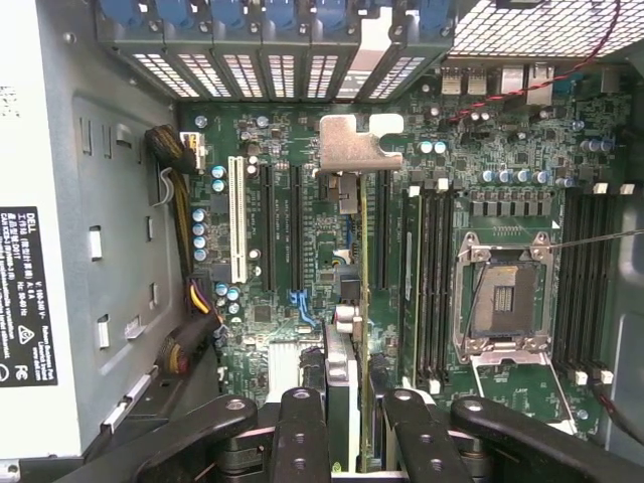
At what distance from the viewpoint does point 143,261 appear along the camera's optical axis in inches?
8.44

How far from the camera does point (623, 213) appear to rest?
29.9 cm

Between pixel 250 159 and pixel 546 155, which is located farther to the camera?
pixel 546 155

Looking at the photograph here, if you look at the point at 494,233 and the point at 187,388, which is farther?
the point at 494,233

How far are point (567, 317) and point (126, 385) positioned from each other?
307 millimetres

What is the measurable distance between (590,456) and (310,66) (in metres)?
0.187

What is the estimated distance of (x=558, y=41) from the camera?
22.1cm

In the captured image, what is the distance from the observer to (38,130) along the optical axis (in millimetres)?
130

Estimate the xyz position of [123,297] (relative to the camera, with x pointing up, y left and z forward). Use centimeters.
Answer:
(-2.4, 9.4, 18.7)

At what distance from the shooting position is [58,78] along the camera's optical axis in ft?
0.447

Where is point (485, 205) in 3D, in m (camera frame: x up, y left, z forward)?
(0.030, -0.120, 0.287)

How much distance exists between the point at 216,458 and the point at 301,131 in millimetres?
224

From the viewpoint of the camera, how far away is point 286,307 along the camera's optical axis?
29.1 centimetres

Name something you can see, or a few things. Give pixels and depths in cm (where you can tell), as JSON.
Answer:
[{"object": "gpu", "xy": [347, 322]}, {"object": "CPU socket", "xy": [503, 292], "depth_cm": 29.9}, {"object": "motherboard", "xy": [303, 231], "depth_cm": 28.3}]

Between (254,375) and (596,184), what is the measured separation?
0.928 ft

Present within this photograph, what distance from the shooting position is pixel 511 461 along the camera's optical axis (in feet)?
0.299

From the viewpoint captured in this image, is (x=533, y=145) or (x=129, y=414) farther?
(x=533, y=145)

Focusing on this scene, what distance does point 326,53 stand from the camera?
177 millimetres
